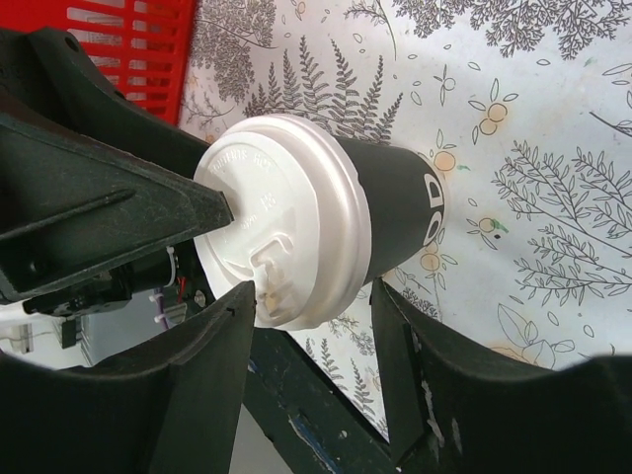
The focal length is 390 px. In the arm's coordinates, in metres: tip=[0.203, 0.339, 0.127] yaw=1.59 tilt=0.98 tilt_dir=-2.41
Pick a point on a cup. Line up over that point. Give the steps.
Cup: at (332, 211)
Going straight down, the gripper lands at: (312, 291)
Error right in the image ≈ 0.011 m
Error up in the image ≈ 0.032 m
Image right, in the arm's axes = (cos(yaw), sin(yaw)) = (cos(1.59), sin(1.59)) = (-0.019, 1.000)
Image up, in the arm's axes = (-sin(yaw), cos(yaw)) = (-1.000, -0.019)
Move = error right * image right + error up * image up = 0.011 * (-0.019, 1.000) + 0.032 * (-1.000, -0.019) = (-0.032, 0.010) m
Goal = tip + move = (0.203, 0.339) + (-0.032, 0.010) = (0.171, 0.349) m
Length of the move = sqrt((-0.032)^2 + 0.010^2) = 0.034 m
Lined up to begin with (within 0.02 m)? 0.034 >= 0.02, so no
